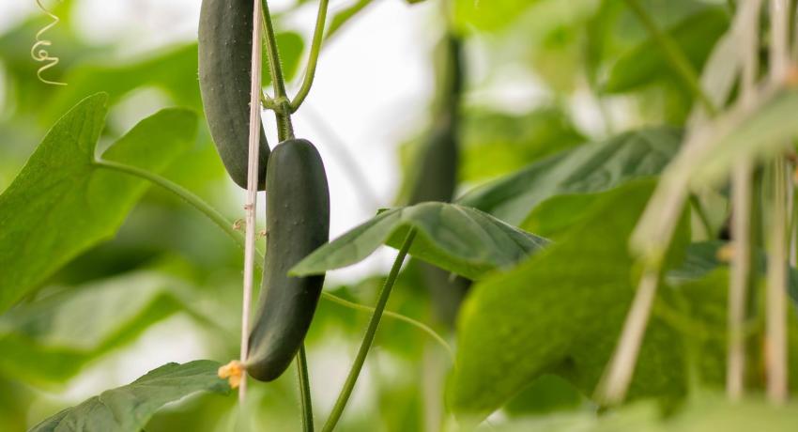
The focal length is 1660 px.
Guess the length of the young fruit @ 284,252.
Answer: 0.130 m.
What's the minimum gripper opening that fits around the young fruit @ 284,252?
Answer: 0.033 m.
Could you work out the distance between the young fruit @ 284,252 and the green leaf @ 433,239?
Answer: 0.082 m.
